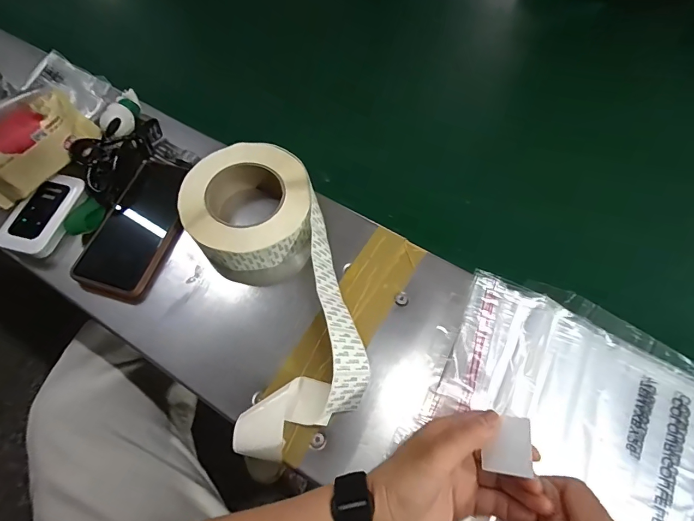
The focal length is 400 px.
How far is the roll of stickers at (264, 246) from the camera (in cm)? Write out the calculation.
Opposite edges: (208, 155), (280, 462)
Physical span ≈ 30.5 cm
Apparent span = √((280 - 208)² + (462 - 155)²) = 315 px
Distance = focal length · physical span / apparent span = 400 · 30.5 / 315 = 38.7 cm
